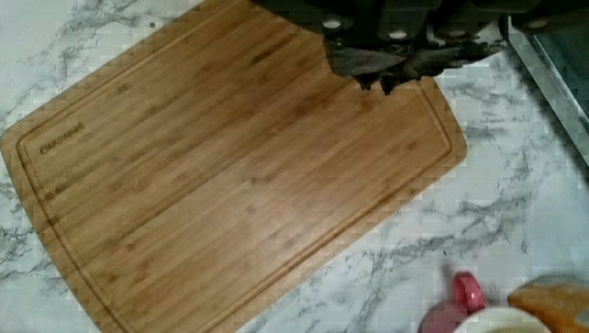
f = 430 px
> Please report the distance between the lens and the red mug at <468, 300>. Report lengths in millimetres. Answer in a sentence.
The depth is 400 millimetres.
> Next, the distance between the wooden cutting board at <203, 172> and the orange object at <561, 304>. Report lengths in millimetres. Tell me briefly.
Roughly 355 millimetres in a straight line.
